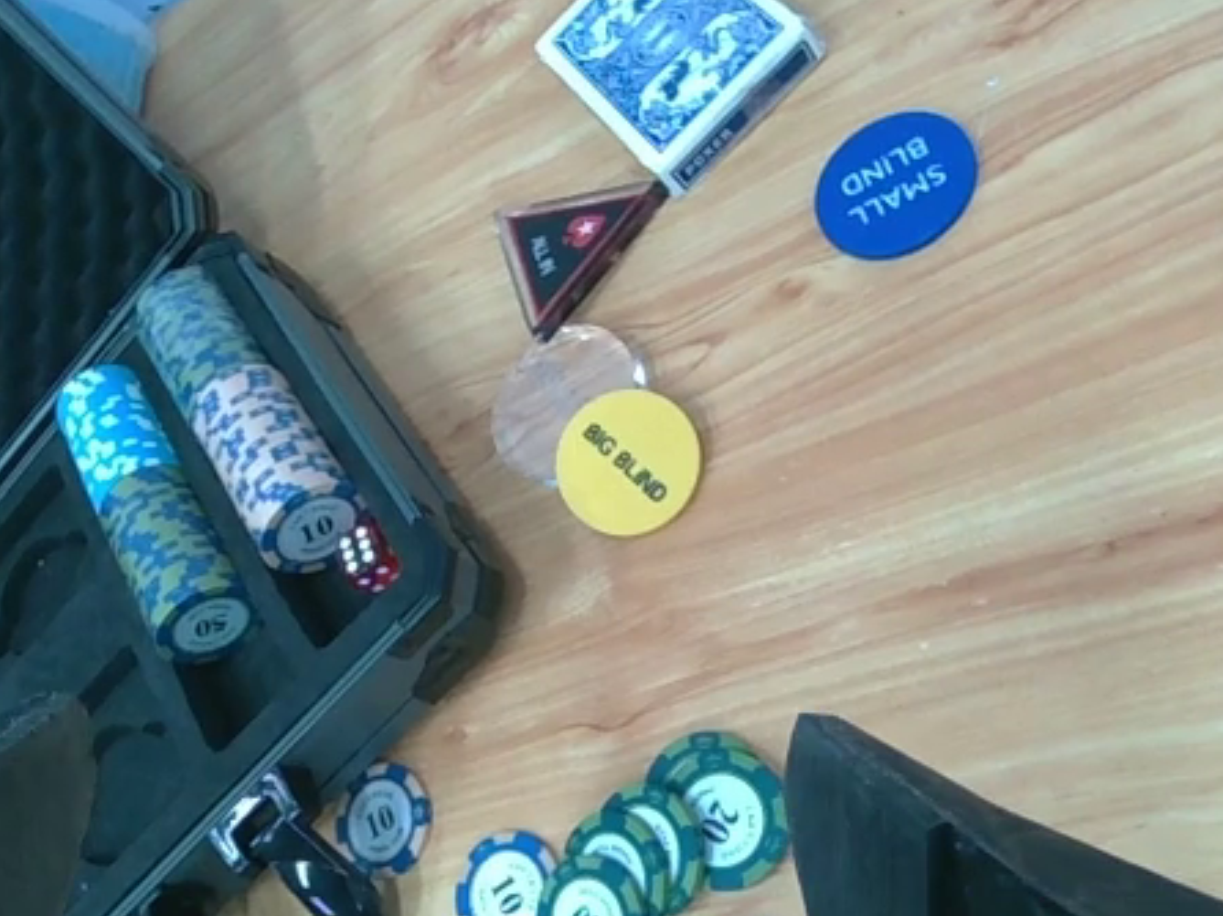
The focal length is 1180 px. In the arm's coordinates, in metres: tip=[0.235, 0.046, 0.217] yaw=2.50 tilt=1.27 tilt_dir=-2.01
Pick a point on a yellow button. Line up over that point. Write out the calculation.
Yellow button: pixel (632, 440)
Spot straight below the gripper: (889, 860)
Offset right in the picture ~ -0.064 m
Offset up in the picture ~ 0.136 m
Picture right, in the arm's axes = (cos(yaw), sin(yaw)) = (cos(2.50), sin(2.50)) = (-0.801, 0.598)
Picture up, in the arm's axes = (-sin(yaw), cos(yaw)) = (-0.598, -0.801)
Move = offset right * picture right + offset up * picture up = -0.064 * (-0.801, 0.598) + 0.136 * (-0.598, -0.801) = (-0.030, -0.147) m
Target = tip + move = (0.235, 0.046) + (-0.030, -0.147) = (0.205, -0.101) m
Distance to move = sqrt((-0.030)**2 + (-0.147)**2) = 0.150 m
Already lined up (within 0.02 m)? 0.150 >= 0.02, so no
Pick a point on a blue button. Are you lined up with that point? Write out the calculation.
Blue button: pixel (898, 176)
Spot straight below the gripper: (889, 860)
Offset right in the picture ~ 0.027 m
Offset up in the picture ~ 0.203 m
Picture right, in the arm's axes = (cos(yaw), sin(yaw)) = (cos(2.50), sin(2.50)) = (-0.801, 0.598)
Picture up, in the arm's axes = (-sin(yaw), cos(yaw)) = (-0.598, -0.801)
Move = offset right * picture right + offset up * picture up = 0.027 * (-0.801, 0.598) + 0.203 * (-0.598, -0.801) = (-0.143, -0.146) m
Target = tip + move = (0.235, 0.046) + (-0.143, -0.146) = (0.092, -0.100) m
Distance to move = sqrt((-0.143)**2 + (-0.146)**2) = 0.204 m
Lined up (within 0.02 m)? 0.204 >= 0.02, so no
